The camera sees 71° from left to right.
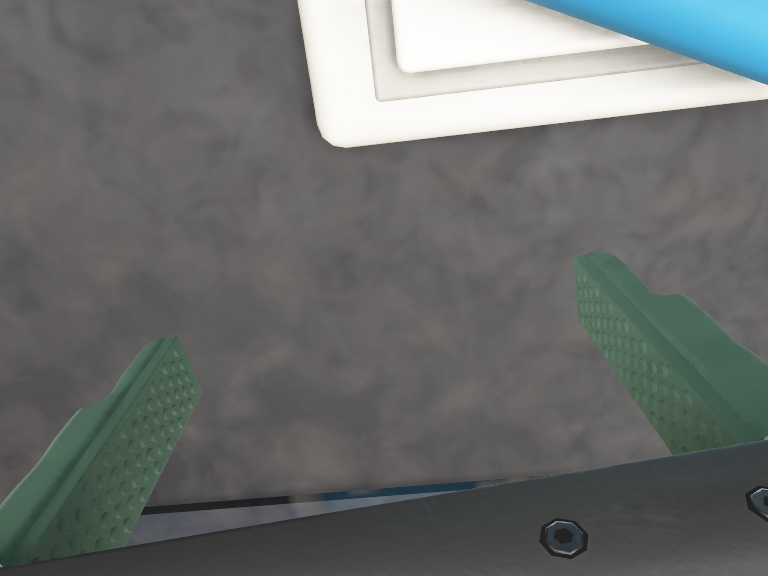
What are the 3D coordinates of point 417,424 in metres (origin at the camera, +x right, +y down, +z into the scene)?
(0.024, 0.099, 0.390)

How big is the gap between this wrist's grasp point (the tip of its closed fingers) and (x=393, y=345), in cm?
21.1

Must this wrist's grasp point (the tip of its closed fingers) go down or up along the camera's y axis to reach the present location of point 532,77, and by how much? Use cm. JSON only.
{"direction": "up", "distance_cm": 11.4}

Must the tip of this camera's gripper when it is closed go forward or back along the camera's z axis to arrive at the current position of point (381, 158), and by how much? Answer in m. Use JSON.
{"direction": "forward", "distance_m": 0.156}

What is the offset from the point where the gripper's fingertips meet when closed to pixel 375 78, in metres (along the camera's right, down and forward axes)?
(-0.002, -0.114, 0.111)

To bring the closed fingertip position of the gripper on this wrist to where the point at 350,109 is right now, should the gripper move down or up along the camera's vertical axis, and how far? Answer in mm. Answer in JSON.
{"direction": "up", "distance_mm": 101}

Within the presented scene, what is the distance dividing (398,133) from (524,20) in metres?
0.078

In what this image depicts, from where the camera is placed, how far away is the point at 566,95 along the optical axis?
0.268 m

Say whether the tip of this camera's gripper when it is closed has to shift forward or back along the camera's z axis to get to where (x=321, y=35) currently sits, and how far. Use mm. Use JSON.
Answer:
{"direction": "forward", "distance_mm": 105}

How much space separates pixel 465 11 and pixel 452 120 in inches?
2.00

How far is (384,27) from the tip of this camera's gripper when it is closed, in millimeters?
167

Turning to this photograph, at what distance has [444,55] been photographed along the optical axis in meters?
0.249

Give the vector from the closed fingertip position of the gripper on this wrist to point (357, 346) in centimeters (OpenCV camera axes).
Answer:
(-1.6, 2.8, 20.9)

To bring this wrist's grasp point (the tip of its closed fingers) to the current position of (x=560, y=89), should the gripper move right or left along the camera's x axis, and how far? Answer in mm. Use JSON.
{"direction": "right", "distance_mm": 90}

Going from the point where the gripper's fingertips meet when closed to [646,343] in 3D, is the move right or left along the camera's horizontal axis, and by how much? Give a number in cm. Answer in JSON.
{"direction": "right", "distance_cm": 5.3}

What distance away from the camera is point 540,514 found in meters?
0.058

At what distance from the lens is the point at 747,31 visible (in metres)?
0.207

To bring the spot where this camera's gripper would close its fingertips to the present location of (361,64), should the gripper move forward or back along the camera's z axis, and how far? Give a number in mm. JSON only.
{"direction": "forward", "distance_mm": 109}

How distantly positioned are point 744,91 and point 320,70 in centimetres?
21.2

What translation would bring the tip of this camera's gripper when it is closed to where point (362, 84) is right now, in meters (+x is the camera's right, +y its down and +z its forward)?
(-0.009, -0.112, 0.113)
